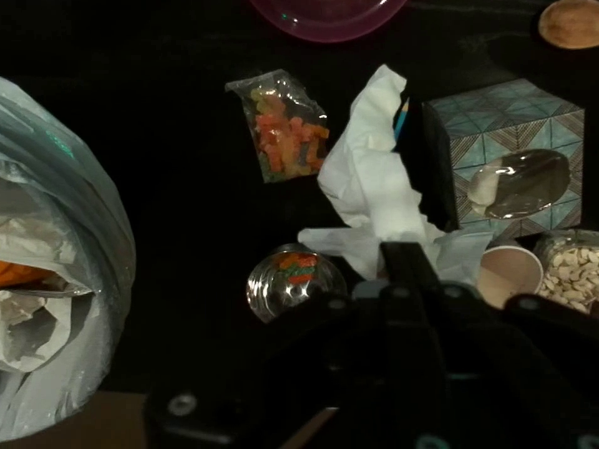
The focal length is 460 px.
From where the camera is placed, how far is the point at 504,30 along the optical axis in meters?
0.46

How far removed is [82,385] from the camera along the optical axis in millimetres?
332

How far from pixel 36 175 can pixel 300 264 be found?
37.5cm

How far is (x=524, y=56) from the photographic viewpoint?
0.47m

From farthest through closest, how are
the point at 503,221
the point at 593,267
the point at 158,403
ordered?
the point at 593,267, the point at 503,221, the point at 158,403

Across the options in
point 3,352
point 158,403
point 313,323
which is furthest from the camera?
point 3,352

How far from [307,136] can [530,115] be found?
0.706 feet

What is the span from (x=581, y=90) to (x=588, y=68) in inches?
0.91

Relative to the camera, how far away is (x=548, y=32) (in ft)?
1.48

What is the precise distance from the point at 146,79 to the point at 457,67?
1.078 feet

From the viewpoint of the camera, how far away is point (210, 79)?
492 millimetres

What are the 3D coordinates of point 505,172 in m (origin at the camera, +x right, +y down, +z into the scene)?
(0.182, -0.046, 0.399)

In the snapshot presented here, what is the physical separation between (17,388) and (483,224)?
1.389ft

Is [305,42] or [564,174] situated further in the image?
[305,42]

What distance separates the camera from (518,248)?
0.46 metres

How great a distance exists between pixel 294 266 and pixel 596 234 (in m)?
0.37

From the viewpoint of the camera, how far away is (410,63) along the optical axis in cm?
47.7

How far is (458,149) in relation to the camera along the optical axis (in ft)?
1.27

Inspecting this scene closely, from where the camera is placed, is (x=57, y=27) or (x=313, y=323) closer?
(x=313, y=323)

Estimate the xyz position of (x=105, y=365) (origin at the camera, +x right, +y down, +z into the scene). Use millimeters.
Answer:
(-133, 97, 319)

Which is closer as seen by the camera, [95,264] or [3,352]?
[95,264]

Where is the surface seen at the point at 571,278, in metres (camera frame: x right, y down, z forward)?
(0.338, 0.067, 0.558)

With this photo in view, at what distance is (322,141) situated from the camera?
50.5cm
